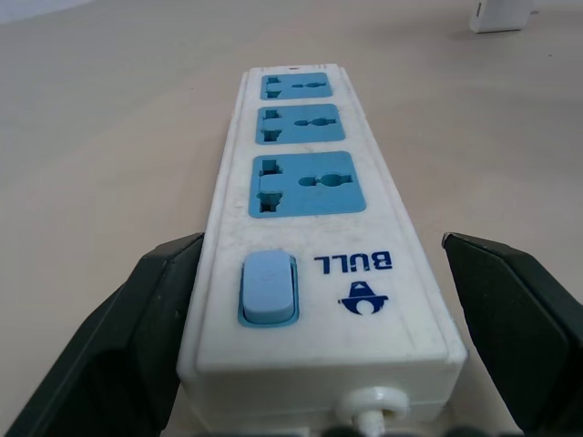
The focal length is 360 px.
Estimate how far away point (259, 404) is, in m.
0.075
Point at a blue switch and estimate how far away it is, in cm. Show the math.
Position in the image: (268, 299)
Edges: (240, 289), (296, 289)
Span in the image = 296 - 240 = 56 px
True span ≈ 1.1 cm
Depth = focal length × true span / span in the image = 360 × 1.1 / 56 = 7.1 cm
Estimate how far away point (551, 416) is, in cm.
6.3
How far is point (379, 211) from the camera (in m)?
0.096
